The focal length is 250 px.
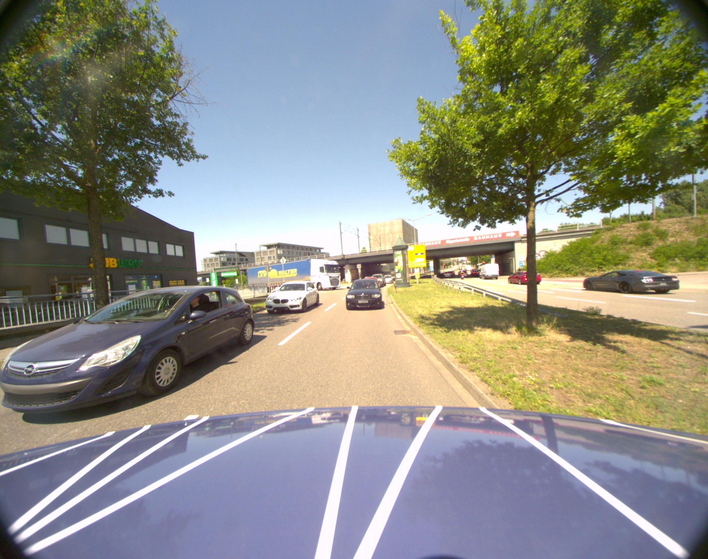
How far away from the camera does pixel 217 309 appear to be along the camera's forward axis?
5.08 m

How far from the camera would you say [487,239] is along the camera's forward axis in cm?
4492

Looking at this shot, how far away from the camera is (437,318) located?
27.8 ft

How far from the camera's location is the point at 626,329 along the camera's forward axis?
602 centimetres

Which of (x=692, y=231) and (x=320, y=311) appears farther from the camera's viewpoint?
(x=692, y=231)

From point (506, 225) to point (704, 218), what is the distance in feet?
156

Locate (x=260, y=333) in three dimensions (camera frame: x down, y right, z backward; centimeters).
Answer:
(162, -299, -784)

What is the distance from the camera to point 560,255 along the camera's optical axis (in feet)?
117

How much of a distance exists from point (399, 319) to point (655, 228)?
144 ft

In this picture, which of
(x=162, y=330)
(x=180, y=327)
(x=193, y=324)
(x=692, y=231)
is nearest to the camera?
(x=162, y=330)

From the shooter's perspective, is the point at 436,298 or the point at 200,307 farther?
the point at 436,298

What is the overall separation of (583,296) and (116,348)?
20773 millimetres

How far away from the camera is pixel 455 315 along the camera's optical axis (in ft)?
30.1

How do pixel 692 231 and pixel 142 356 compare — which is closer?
pixel 142 356

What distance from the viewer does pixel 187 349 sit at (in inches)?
154

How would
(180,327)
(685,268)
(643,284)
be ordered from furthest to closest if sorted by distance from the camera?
(685,268)
(643,284)
(180,327)

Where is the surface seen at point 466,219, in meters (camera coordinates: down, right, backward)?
(-1.55, 2.71, -6.09)

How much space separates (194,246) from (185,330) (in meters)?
27.1

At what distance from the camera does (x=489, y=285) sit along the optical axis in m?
28.3

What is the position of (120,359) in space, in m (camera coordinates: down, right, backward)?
(0.94, -2.88, -3.05)

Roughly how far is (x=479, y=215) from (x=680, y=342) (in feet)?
15.0

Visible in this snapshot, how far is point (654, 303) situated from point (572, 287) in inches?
437

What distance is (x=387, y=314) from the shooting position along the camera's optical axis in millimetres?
10617
